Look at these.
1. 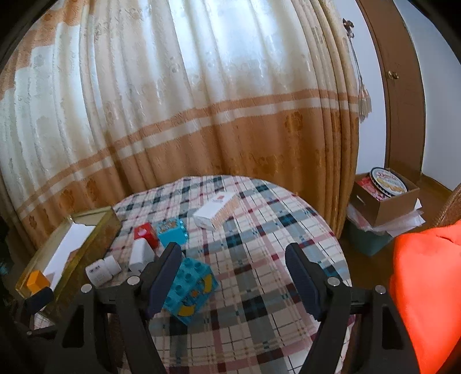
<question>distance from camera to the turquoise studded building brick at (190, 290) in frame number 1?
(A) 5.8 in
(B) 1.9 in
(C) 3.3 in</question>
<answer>A</answer>
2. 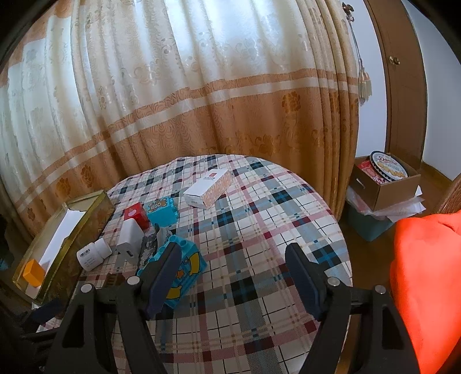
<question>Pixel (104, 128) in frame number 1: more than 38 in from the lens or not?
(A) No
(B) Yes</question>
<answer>A</answer>
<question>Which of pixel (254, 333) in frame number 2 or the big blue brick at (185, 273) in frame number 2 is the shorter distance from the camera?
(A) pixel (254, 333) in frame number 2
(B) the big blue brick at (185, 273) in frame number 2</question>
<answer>A</answer>
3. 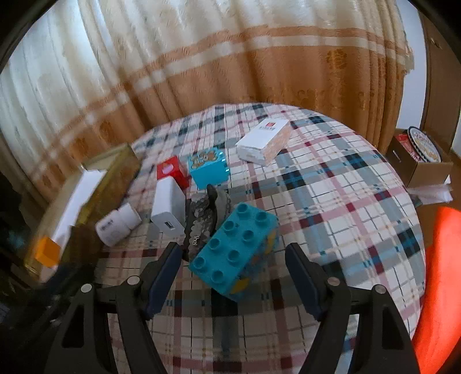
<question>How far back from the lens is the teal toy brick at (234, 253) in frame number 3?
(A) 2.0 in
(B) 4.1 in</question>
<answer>B</answer>
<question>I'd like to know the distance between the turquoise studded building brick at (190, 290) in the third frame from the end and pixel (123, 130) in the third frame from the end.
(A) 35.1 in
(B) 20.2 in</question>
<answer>B</answer>
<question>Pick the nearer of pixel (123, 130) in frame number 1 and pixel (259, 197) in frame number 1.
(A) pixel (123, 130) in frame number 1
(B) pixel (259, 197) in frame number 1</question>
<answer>B</answer>
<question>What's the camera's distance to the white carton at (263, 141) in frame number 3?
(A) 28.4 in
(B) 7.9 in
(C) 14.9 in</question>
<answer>B</answer>
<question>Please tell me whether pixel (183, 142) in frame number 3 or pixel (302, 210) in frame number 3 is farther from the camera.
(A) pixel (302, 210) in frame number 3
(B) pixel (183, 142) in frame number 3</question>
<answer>B</answer>
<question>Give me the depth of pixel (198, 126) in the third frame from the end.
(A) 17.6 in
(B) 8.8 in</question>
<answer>A</answer>
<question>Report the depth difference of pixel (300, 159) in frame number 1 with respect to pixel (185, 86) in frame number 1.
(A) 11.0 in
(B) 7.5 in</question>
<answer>A</answer>
